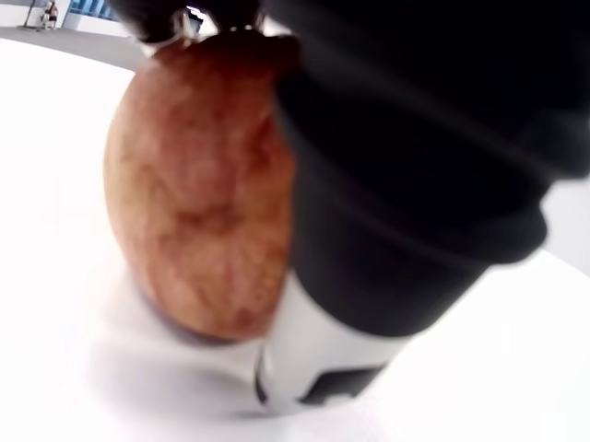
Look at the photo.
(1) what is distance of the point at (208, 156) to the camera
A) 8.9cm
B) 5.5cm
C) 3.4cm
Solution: A
